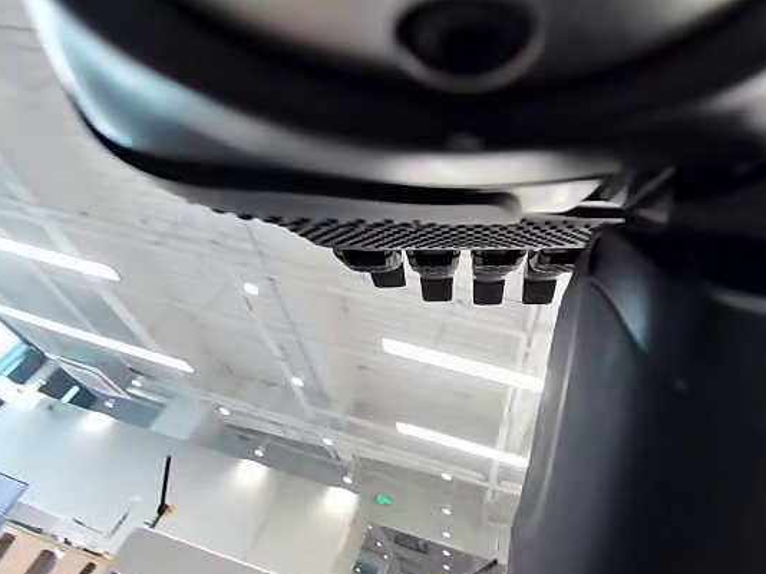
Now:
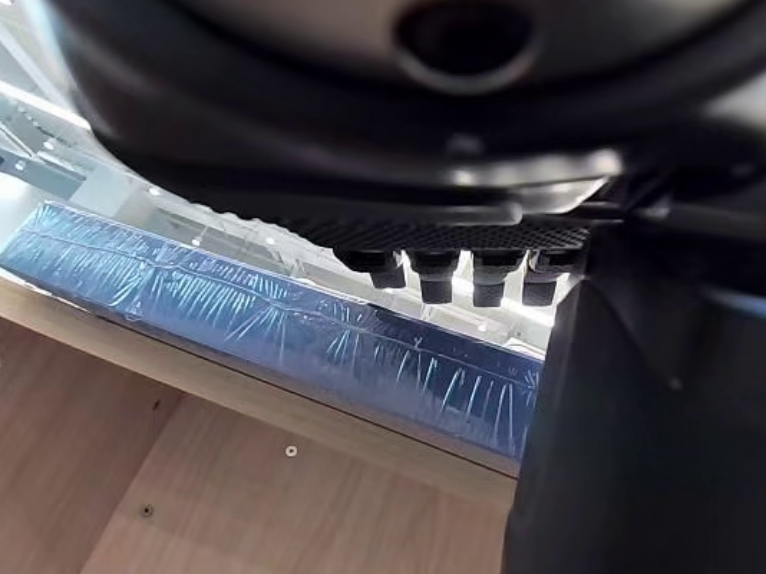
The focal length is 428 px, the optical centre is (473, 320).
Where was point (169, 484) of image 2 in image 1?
out of view
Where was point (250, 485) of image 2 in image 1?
out of view
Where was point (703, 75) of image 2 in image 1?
on the gripper
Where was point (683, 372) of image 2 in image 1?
on the gripper
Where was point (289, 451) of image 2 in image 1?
out of view
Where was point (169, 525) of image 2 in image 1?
out of view
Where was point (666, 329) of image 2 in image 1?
on the gripper
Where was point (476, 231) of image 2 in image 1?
on the gripper
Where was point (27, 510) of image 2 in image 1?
out of view
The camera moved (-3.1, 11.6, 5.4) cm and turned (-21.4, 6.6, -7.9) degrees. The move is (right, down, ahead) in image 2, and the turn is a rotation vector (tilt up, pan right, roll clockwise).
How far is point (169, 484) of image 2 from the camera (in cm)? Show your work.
Match in image 1: out of view, so can't triangulate
Depth by eye: about 38.4 cm
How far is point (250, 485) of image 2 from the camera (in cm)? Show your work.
Match in image 1: out of view, so can't triangulate
Depth by eye: about 40.4 cm
